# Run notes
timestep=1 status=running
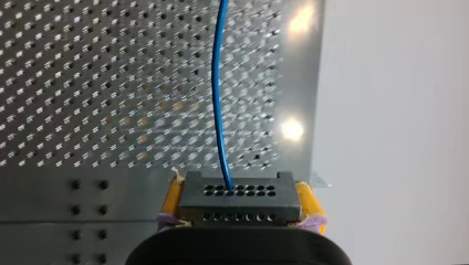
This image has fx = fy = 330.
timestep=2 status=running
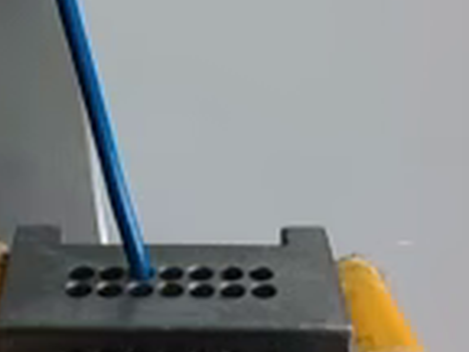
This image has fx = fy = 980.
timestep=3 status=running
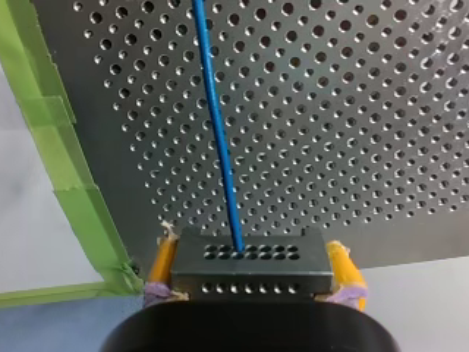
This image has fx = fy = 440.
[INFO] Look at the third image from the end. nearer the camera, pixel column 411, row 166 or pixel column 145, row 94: Pixel column 145, row 94
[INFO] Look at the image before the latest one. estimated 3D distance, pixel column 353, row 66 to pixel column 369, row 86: 1 cm
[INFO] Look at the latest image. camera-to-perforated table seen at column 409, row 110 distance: 37 cm
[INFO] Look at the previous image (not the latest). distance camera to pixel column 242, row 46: 40 cm
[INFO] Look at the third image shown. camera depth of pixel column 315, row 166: 40 cm
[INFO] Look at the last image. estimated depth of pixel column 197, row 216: 44 cm
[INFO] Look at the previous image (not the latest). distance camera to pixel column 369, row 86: 42 cm
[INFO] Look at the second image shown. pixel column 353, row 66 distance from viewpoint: 41 cm
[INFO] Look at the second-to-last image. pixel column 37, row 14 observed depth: 36 cm
